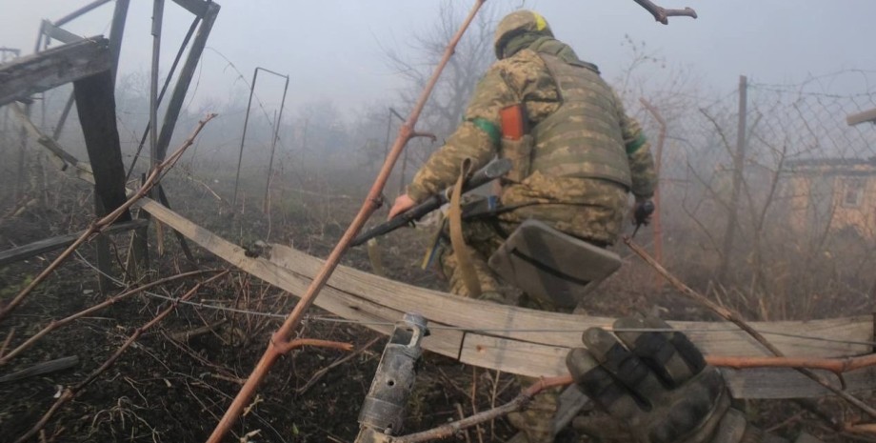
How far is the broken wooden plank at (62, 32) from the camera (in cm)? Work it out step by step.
Edges: (42, 21), (79, 40)
Real size ≈ 27.4 cm
Size in the image = √((79 − 42)² + (40 − 21)²) = 42 px
Focal length ≈ 490 px
Depth = focal length × real size ÷ size in the image = 490 × 27.4 ÷ 42 = 319.7 cm
